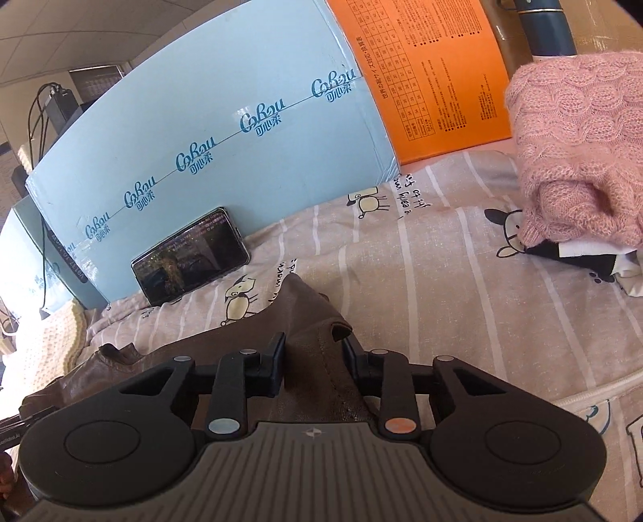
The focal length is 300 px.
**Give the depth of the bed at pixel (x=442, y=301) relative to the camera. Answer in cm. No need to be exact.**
17

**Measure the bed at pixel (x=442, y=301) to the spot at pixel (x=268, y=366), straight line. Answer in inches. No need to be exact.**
5

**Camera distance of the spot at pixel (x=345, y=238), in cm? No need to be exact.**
29

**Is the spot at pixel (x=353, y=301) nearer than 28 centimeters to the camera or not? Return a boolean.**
true

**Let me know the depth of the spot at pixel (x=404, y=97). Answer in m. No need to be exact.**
0.34

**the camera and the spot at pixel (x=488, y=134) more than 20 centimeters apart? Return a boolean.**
true

